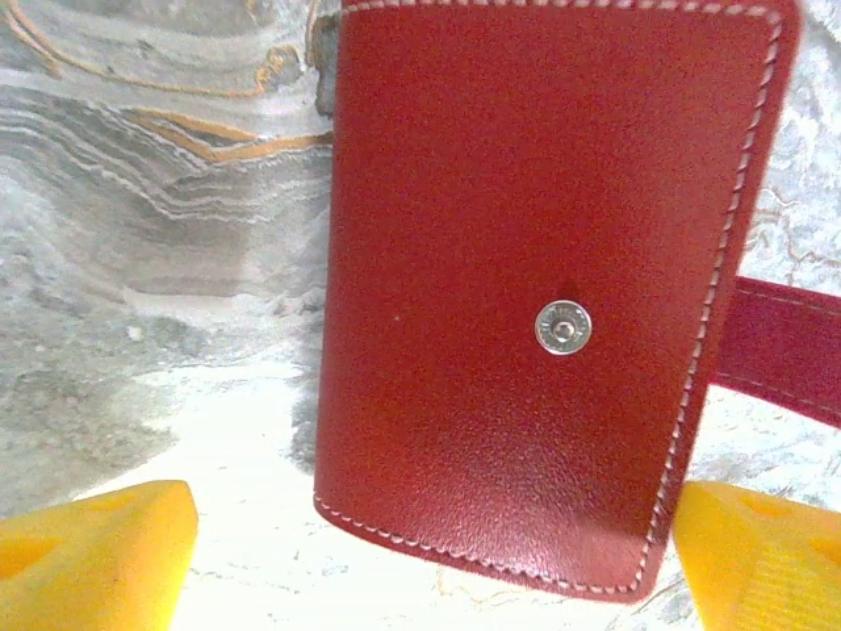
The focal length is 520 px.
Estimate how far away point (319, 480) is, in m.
0.112
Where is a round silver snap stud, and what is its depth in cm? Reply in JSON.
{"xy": [561, 325], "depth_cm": 8.6}
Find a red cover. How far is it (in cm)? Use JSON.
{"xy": [539, 154], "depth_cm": 8.0}
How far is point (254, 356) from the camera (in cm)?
11.0
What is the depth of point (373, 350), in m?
0.097
